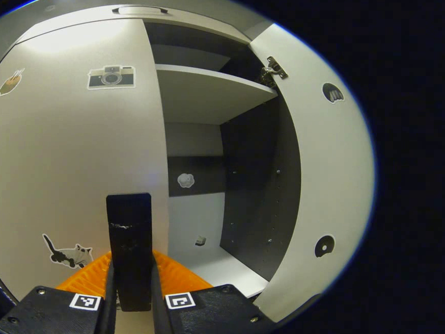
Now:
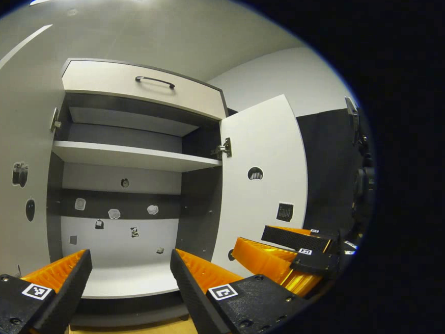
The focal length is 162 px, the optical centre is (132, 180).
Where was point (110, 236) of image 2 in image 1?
hidden
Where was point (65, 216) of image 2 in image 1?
hidden
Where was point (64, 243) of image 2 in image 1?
hidden
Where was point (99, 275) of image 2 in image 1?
hidden
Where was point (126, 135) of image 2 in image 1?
hidden
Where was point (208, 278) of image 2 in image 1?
on the gripper
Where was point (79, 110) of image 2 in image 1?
hidden
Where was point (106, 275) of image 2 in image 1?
hidden
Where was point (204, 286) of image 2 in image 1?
on the gripper
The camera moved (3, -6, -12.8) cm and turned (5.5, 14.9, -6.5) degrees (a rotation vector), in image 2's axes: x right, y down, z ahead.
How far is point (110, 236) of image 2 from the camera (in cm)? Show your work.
Match in image 1: hidden, so can't triangulate
Depth ≈ 58.6 cm
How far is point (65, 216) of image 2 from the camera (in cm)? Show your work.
Match in image 1: hidden, so can't triangulate
Depth ≈ 56.0 cm
